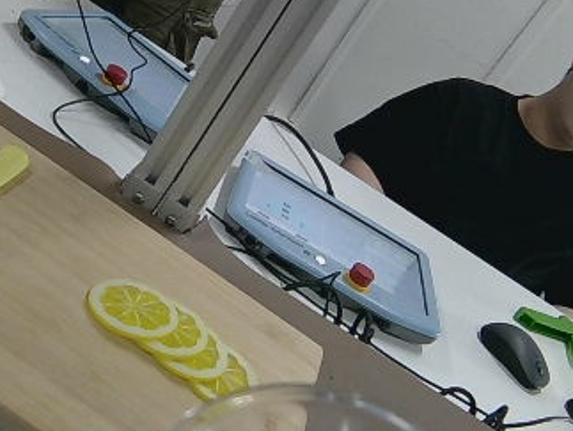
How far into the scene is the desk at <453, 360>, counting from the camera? Around 102.9 centimetres.
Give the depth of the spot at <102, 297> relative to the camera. Around 51.6 centimetres.
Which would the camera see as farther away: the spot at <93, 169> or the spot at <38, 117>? The spot at <38, 117>.
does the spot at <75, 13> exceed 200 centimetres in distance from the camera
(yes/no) No.
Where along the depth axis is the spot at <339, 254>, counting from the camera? Around 102.6 centimetres.
